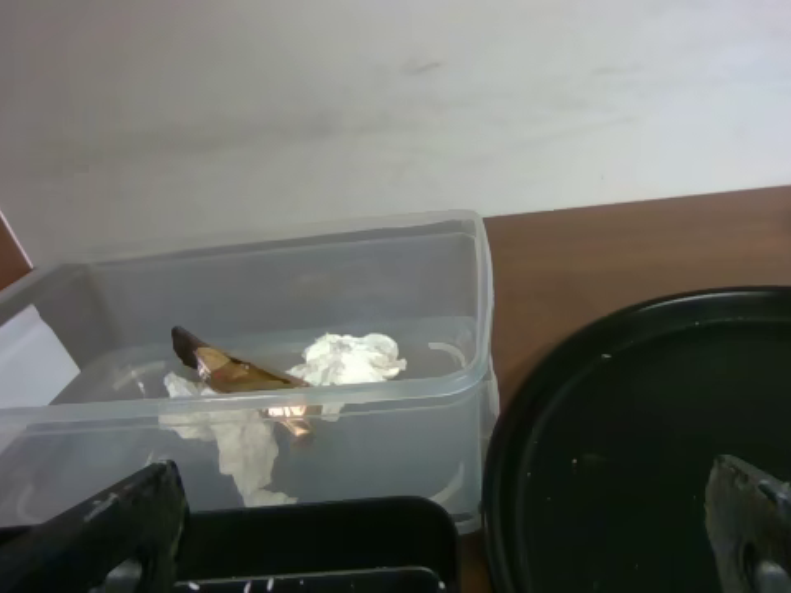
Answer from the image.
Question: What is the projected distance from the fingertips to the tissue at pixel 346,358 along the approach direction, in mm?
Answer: 236 mm

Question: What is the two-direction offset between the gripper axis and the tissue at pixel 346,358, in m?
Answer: left by 0.070 m, down by 0.123 m

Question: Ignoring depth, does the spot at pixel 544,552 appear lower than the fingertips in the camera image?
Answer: yes

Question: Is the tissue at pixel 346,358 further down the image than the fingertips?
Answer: no

